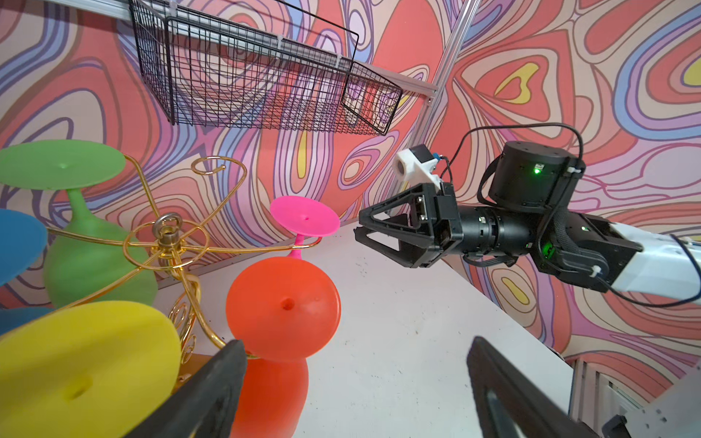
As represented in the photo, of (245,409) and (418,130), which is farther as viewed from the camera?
(418,130)

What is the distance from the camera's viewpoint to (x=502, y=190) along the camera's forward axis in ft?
0.867

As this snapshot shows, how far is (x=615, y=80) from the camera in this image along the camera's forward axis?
52.9 cm

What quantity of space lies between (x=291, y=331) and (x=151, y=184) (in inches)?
17.43

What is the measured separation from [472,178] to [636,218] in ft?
1.208

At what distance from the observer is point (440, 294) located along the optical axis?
0.725 meters

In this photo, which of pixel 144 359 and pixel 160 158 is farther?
pixel 160 158

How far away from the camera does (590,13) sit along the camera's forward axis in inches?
21.12

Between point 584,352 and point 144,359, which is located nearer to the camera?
point 144,359

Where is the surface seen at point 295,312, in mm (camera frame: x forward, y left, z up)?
(168, 37, -59)

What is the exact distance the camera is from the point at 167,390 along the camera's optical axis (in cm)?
11.8

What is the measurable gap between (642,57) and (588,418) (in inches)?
29.05

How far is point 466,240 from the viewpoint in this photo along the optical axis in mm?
273

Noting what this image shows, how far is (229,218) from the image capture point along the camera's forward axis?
58.0cm

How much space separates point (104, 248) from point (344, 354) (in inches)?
16.59

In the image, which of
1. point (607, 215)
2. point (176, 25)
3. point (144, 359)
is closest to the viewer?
point (144, 359)

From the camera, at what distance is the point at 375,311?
0.611 meters

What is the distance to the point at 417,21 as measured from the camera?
0.630 m

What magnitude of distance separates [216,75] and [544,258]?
1.767 feet

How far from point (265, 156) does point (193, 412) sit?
547 millimetres

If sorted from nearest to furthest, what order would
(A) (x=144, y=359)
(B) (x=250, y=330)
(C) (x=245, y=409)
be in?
(A) (x=144, y=359)
(B) (x=250, y=330)
(C) (x=245, y=409)

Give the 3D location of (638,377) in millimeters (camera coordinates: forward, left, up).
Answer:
(607, -716, -369)

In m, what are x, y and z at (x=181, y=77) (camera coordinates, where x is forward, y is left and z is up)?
(0.390, 0.268, 0.211)
